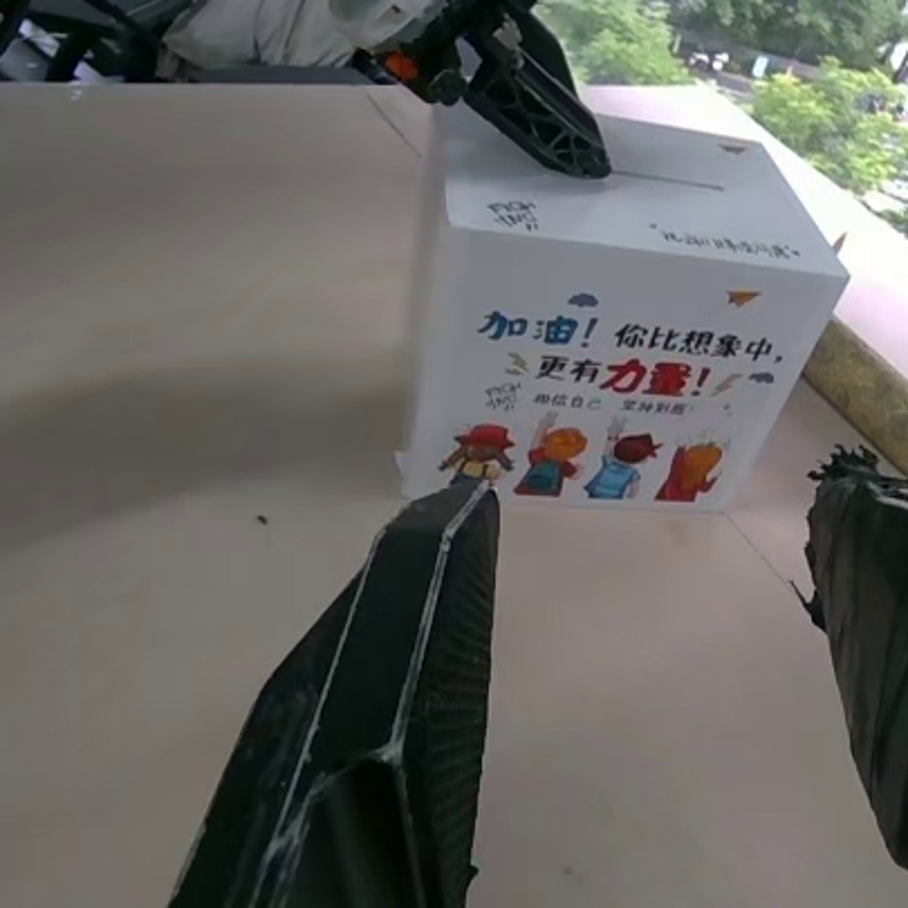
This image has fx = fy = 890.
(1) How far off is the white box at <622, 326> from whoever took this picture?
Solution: 0.377 meters
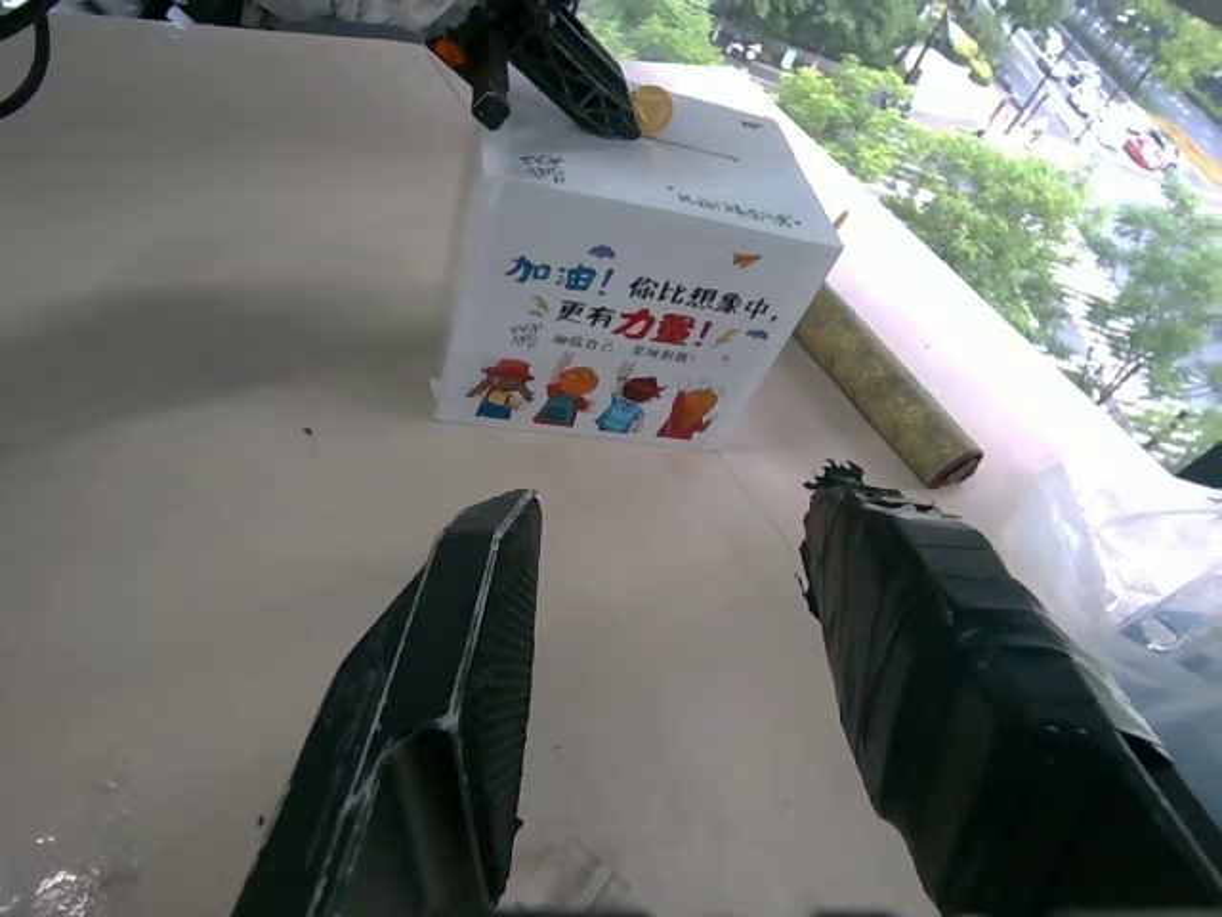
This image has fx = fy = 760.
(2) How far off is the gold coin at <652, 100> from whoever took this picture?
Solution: 0.376 meters
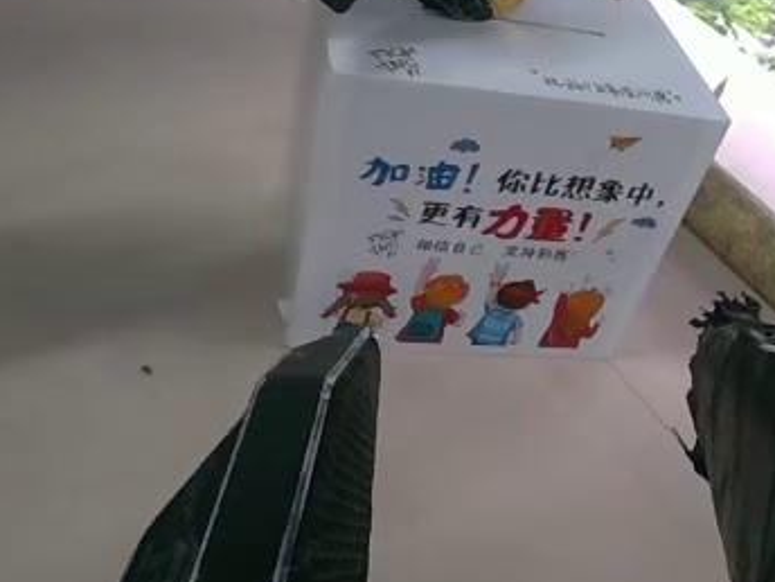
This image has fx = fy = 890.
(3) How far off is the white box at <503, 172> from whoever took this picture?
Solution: 0.379 meters
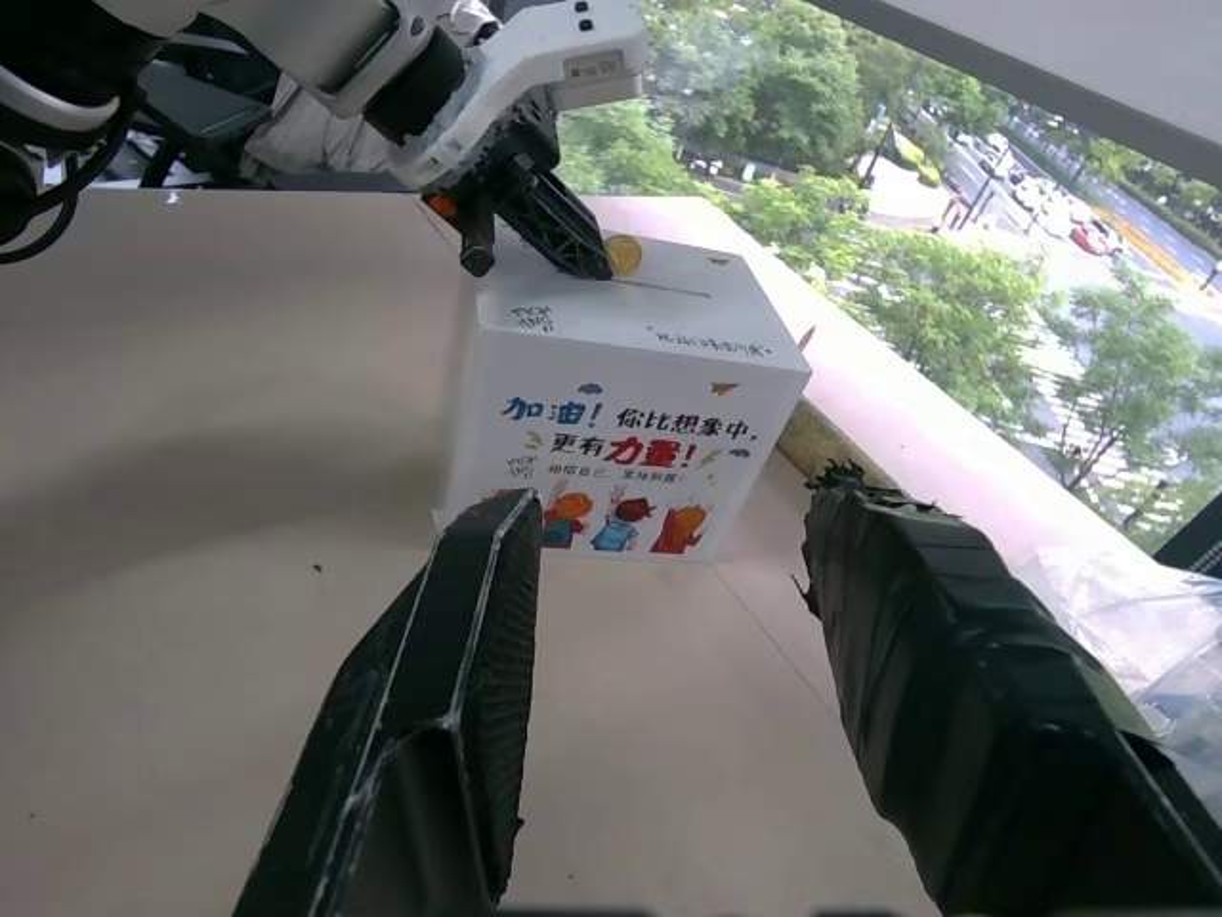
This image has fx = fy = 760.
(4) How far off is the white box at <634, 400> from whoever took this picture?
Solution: 0.381 meters
